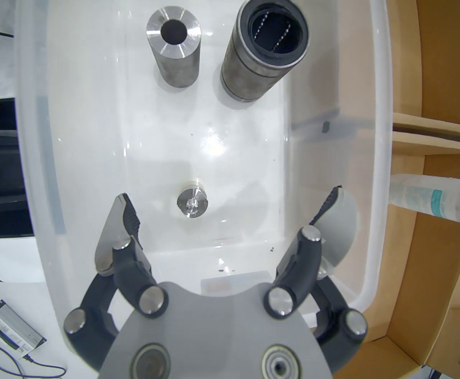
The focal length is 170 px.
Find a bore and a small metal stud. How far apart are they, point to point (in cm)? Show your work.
Bore: at (174, 32), depth ≈ 11.9 cm
Small metal stud: at (193, 202), depth ≈ 13.5 cm
Difference in the image plane ≈ 12.6 cm
Depth difference = 13.5 - 11.9 = 1.6 cm
Total distance = √(difference in the image plane² + depth difference²) = √(12.6² + 1.6²) = 12.7 cm
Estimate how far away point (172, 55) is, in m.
0.117
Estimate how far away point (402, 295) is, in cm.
24.5
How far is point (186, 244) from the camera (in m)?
0.191
